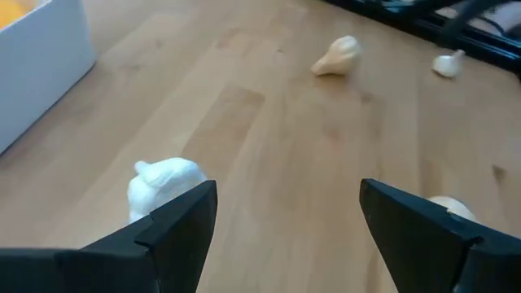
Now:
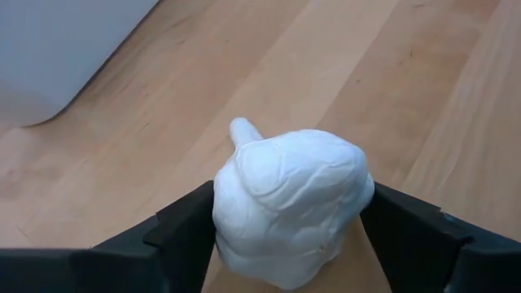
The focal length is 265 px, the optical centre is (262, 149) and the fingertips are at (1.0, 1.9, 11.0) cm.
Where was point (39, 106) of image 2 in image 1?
out of view
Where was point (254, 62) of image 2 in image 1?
[130, 135]
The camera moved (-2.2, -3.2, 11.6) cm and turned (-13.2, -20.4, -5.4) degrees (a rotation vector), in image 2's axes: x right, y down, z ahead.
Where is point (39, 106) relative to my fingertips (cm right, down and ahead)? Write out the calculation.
Same point in image 1: out of view, so can't triangulate
Depth by eye ≈ 13.3 cm
Right of the camera ≈ -11.4 cm
Down from the camera ≈ -2.2 cm
Offset = (right, down, depth) - fingertips = (-11.4, -2.2, 13.3) - (1.0, 1.9, 11.0) = (-12.4, -4.1, 2.3) cm
Between the fingers? no
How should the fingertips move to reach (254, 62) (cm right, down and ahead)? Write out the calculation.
Same point in image 1: (130, 135)
Lens distortion: small
Without the rotation = (130, 135) rotated by (13.2, 20.4, 5.4) degrees = (236, 69)
Parallax in x = 236 - 254 = -18 px
Pixels from centre = 236 - 262 = -26 px
Depth = (focal length · move right - pixels from centre · move ahead) / parallax = (265 · (-2.2) - (-26) · 11.6) / (-18) = (-583 - (-301.6)) / (-18) = -281.4 / (-18) = 15.6 cm
Right of the camera = (x - centre x) · depth / focal length = (254 - 262) · 15.6 / 265 = -0.5 cm
Down from the camera = (y - centre y) · depth / focal length = (62 - 149) · 15.6 / 265 = -5.1 cm
Offset = (right, down, depth) - fingertips = (-0.5, -5.1, 15.6) - (1.0, 1.9, 11.0) = (-1.5, -7.0, 4.6) cm
Between the fingers? no
